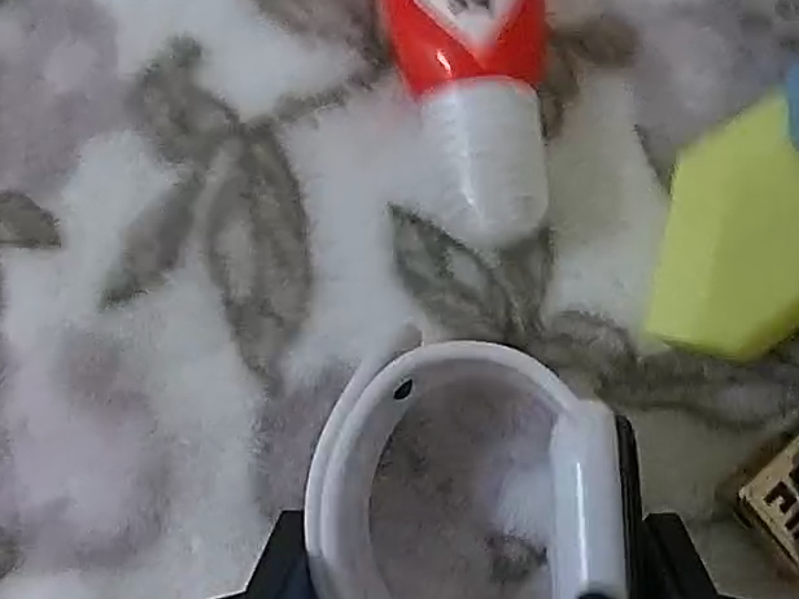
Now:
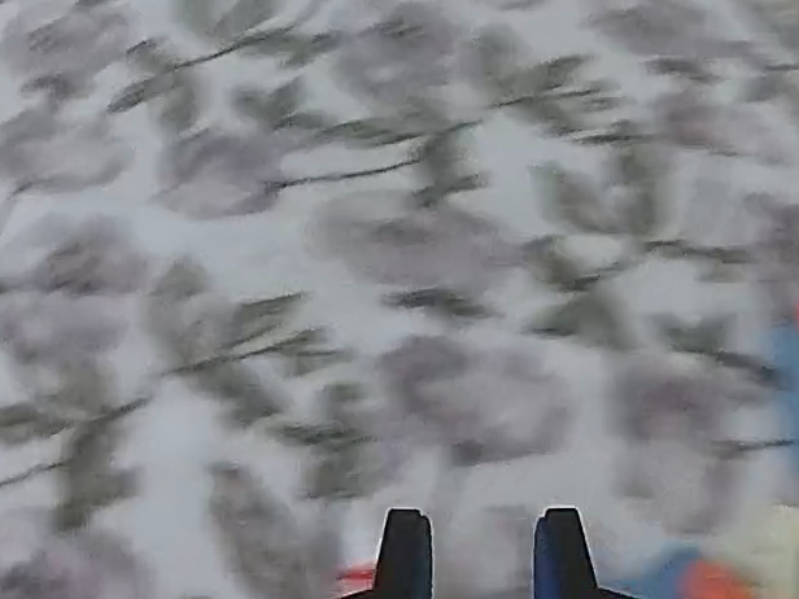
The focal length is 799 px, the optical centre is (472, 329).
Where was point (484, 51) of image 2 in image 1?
out of view
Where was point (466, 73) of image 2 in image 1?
out of view
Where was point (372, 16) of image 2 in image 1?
out of view
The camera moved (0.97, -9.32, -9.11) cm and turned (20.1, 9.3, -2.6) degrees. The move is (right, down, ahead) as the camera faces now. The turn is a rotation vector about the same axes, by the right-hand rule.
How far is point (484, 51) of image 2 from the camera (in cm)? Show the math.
Match in image 1: out of view, so can't triangulate
Depth by eye ~ 36.4 cm
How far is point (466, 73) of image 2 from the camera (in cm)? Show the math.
Match in image 1: out of view, so can't triangulate
Depth by eye ~ 35.6 cm
